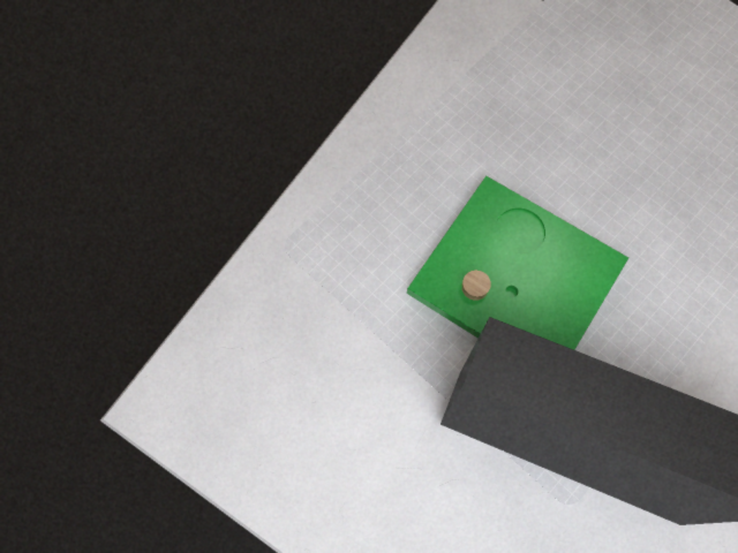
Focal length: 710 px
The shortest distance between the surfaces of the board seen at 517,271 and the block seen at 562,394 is 1.6 cm.
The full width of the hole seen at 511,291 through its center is 1.0 cm.
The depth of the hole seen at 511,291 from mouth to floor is 0.6 cm.
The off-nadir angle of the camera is 21 deg.
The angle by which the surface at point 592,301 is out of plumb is 90 deg.
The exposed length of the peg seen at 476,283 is 0.8 cm.
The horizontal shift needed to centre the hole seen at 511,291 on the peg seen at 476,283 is 2.7 cm.
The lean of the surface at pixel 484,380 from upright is 90 deg.
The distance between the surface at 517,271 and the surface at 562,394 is 16.9 cm.
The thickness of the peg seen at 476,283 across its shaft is 2.0 cm.
